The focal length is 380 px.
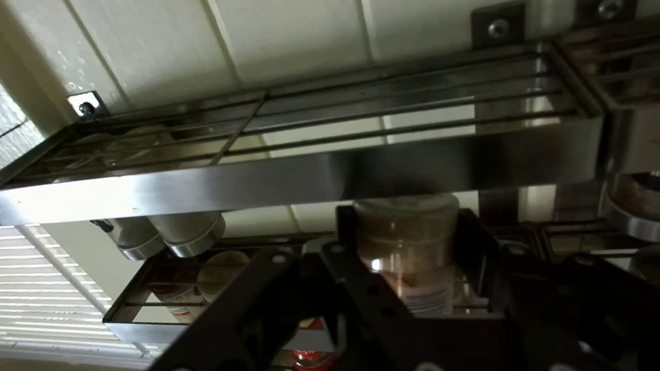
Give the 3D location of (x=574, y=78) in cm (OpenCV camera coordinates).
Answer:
(9.9, -4.4, 15.5)

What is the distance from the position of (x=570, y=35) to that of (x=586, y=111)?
2.83 inches

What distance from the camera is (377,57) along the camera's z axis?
0.677ft

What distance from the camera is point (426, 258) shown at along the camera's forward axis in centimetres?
15.3

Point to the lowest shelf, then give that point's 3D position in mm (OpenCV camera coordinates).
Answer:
(289, 180), at (-20, -3, 171)

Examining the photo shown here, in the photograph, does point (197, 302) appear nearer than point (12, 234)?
Yes

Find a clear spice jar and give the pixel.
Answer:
[412,258]

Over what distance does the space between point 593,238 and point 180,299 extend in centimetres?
30.5

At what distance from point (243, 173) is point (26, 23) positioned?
6.95 inches

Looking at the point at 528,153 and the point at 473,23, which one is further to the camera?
the point at 473,23

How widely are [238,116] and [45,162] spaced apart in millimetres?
126

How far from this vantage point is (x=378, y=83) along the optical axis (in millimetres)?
210

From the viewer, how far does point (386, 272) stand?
0.16m

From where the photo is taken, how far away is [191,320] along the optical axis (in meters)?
0.28

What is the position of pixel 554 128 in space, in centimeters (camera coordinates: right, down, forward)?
(7.9, -2.1, 13.5)

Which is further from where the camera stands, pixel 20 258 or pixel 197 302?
pixel 20 258

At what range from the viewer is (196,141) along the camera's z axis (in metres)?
0.20

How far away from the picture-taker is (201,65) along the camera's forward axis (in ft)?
0.74

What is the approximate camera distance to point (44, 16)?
0.724 ft
